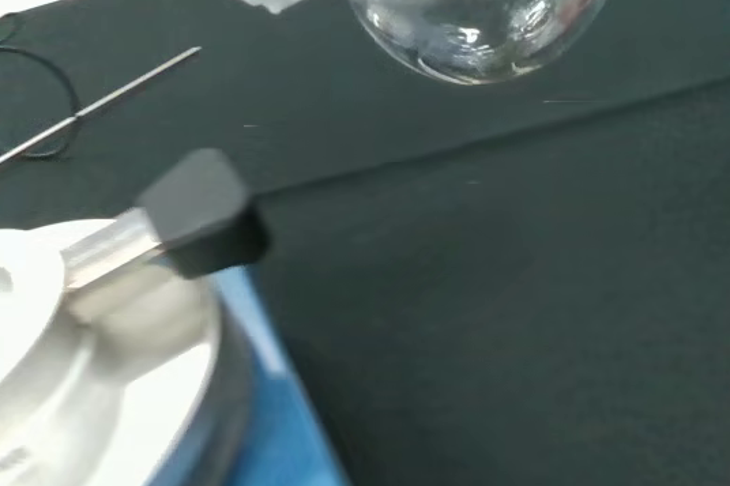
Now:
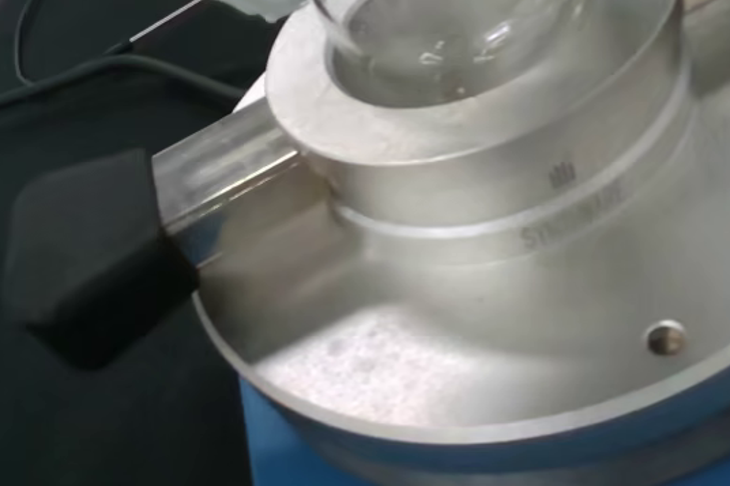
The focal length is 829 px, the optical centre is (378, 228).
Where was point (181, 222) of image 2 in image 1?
out of view
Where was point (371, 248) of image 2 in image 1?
out of view
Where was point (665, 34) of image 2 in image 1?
[35, 354]
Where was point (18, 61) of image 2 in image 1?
out of view
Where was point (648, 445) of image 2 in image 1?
out of view
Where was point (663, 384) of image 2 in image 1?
out of view
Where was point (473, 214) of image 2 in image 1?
out of view
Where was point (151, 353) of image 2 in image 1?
out of view
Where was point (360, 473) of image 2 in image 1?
out of view
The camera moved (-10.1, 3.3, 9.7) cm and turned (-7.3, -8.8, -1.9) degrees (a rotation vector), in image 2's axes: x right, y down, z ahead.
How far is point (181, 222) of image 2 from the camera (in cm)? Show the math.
Same point in image 1: out of view, so can't triangulate
Depth: about 15.1 cm
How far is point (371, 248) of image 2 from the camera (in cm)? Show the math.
Same point in image 1: out of view, so can't triangulate
Depth: about 15.6 cm
